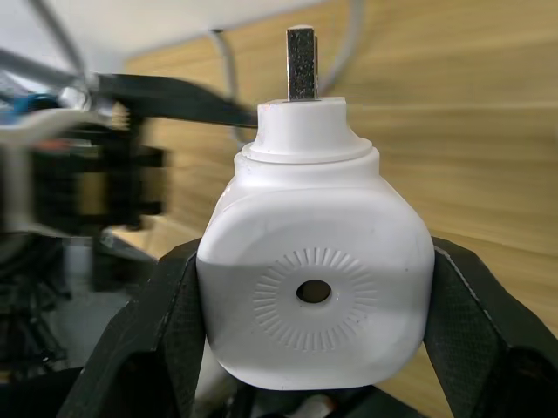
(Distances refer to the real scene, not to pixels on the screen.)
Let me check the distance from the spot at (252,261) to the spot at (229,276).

6 millimetres

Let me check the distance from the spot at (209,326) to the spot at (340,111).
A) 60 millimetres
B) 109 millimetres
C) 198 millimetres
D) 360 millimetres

A

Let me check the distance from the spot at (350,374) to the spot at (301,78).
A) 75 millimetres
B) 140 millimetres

A

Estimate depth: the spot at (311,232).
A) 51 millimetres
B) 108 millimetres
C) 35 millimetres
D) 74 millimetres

D

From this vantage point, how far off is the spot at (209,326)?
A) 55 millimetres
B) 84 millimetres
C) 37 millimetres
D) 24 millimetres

B

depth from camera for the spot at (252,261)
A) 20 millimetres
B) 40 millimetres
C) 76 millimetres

C

